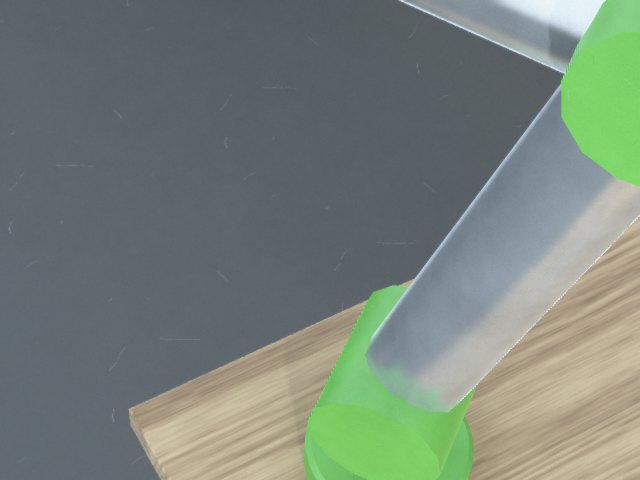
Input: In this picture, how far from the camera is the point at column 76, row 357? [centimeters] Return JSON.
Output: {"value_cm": 202}
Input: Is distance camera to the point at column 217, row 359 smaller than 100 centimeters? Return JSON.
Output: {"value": false}
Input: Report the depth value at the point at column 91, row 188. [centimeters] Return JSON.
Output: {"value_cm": 222}
